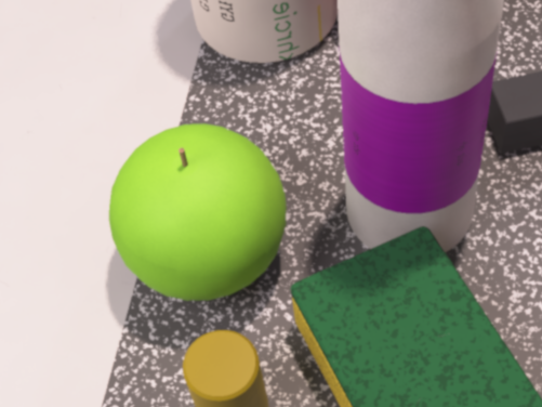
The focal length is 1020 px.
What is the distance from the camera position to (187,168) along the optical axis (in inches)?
16.65

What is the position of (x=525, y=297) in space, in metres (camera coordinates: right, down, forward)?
(0.113, 0.042, 0.458)

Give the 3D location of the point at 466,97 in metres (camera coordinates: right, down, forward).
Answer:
(0.073, -0.039, 0.382)

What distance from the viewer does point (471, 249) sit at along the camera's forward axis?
473mm

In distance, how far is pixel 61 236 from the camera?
1.639 feet

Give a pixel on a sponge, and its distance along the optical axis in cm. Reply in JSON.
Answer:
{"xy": [419, 362], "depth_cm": 40.9}

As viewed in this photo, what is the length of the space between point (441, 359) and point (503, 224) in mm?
97

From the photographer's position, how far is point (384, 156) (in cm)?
41.1

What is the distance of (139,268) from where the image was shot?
43.4 centimetres

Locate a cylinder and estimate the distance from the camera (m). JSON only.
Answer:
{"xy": [225, 376], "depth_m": 0.398}

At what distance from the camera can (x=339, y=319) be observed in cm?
42.3

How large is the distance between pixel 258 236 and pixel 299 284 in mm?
28

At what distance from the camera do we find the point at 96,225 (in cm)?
50.1

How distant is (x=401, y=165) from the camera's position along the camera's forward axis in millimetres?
411
